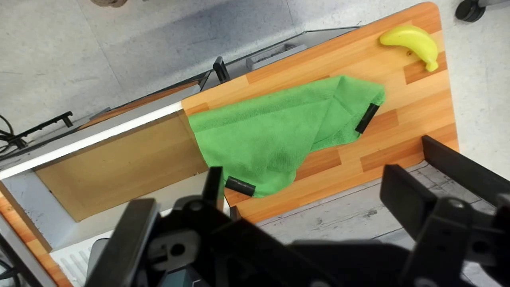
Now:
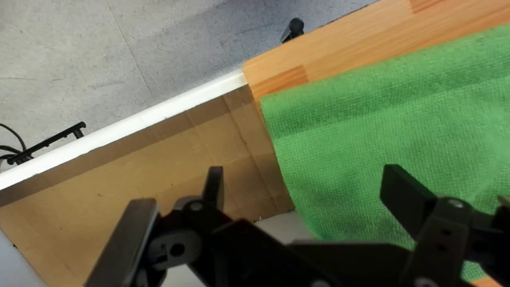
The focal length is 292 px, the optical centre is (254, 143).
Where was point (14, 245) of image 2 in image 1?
[50, 191]
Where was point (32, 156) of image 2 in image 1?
[27, 136]
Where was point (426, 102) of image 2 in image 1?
[251, 119]
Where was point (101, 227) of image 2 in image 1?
[104, 180]
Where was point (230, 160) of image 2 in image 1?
[179, 141]
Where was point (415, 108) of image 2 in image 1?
[248, 121]
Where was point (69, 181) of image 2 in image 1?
[86, 153]
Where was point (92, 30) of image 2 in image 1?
[71, 35]
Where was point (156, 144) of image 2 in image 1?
[138, 131]
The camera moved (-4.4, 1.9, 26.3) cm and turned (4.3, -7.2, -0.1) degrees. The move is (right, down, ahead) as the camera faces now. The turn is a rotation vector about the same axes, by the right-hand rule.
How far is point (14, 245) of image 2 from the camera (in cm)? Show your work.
Match in image 1: (50, 191)
Lens distortion: small
With the camera's turn undone = (50, 191) rotated by (-4.3, 7.2, 0.1) degrees = (98, 209)
Disparity in x = 98 - 14 = 84 px
Pixels from centre = 98 - 254 = -156 px
Depth = (focal length * move right - pixels from centre * move ahead) / disparity = (292 * (-4.4) - (-156) * 26.3) / 84 = (-1284.8 - (-4102.8)) / 84 = 2818 / 84 = 33.5 cm
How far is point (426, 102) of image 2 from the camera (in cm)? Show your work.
Match in image 1: (251, 119)
Lens distortion: small
With the camera's turn undone = (251, 119) rotated by (-4.3, 7.2, 0.1) degrees = (288, 141)
Disparity in x = 288 - 426 = -138 px
Pixels from centre = 288 - 254 = 34 px
Depth = (focal length * move right - pixels from centre * move ahead) / disparity = (292 * (-4.4) - 34 * 26.3) / (-138) = (-1284.8 - 894.2) / (-138) = -2179 / (-138) = 15.8 cm
